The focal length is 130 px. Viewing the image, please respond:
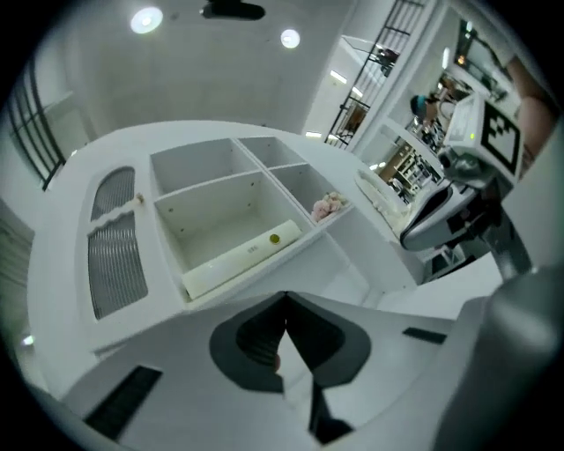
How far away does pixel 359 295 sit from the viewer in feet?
1.975

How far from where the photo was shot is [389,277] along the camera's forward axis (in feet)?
1.759

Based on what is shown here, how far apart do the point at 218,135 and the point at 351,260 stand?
5.136ft

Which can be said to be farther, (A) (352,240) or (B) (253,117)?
(B) (253,117)

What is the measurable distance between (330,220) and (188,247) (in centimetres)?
57.0

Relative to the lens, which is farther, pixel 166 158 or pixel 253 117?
pixel 253 117

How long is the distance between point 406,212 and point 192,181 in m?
1.907

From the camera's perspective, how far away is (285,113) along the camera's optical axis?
145.05 inches

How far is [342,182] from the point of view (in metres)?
1.173

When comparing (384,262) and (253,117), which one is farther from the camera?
(253,117)

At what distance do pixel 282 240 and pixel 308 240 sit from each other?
107 mm

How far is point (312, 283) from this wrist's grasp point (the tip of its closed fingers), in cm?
52.4

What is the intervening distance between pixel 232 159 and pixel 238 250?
58.3cm

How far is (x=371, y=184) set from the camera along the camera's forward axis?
1.406m

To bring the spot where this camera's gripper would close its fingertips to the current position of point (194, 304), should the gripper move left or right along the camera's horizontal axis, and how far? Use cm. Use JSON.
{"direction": "left", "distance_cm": 18.4}

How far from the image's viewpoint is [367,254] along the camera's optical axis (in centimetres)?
60.6

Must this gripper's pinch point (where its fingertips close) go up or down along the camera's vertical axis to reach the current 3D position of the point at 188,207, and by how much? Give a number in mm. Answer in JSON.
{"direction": "up", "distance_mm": 113}

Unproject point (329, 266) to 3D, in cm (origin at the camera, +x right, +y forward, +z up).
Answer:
(23.8, 64.6, -21.4)

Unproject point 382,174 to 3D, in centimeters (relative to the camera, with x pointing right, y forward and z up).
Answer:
(538.1, 591.4, 270.2)

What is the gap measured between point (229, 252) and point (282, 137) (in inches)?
61.88

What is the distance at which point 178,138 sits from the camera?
0.921 m

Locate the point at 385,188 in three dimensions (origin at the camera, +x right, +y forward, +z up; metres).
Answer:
(1.412, 1.529, 0.496)

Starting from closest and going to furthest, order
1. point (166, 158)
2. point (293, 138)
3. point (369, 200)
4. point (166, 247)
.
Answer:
1. point (166, 247)
2. point (166, 158)
3. point (369, 200)
4. point (293, 138)

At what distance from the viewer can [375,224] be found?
98.5 centimetres

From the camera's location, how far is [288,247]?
1.168 feet

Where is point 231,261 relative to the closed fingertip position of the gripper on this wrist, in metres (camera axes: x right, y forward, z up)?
(-0.123, 0.172, -0.028)

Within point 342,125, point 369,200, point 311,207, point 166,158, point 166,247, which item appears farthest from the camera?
point 342,125
